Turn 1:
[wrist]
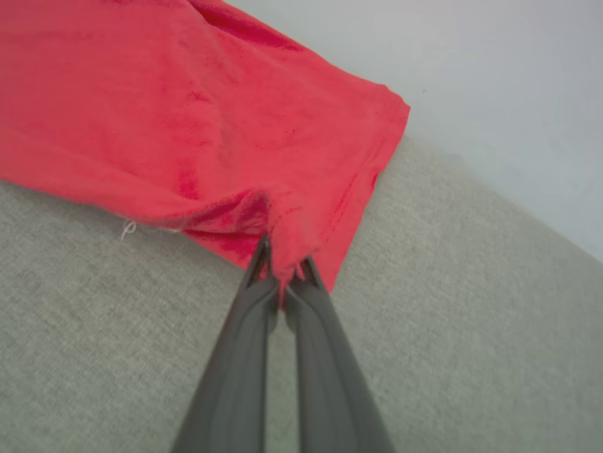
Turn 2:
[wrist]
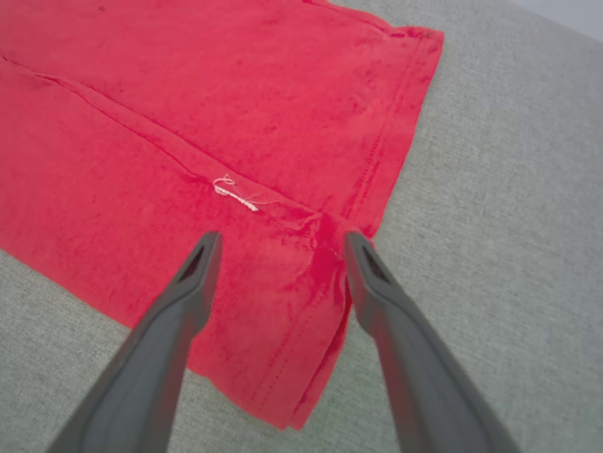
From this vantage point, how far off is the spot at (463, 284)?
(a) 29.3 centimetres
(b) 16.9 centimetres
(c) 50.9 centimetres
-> b
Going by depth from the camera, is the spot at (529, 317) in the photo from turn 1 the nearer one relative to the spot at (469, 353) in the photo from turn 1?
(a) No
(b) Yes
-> a
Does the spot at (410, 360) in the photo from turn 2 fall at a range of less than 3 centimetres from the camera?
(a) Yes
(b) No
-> b
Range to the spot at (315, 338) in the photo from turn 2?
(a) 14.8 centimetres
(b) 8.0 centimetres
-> a
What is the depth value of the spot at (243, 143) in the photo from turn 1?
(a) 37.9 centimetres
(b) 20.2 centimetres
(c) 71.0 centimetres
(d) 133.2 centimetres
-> b
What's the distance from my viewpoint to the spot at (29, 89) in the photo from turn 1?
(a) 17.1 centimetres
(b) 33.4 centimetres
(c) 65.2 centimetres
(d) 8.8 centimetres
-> a
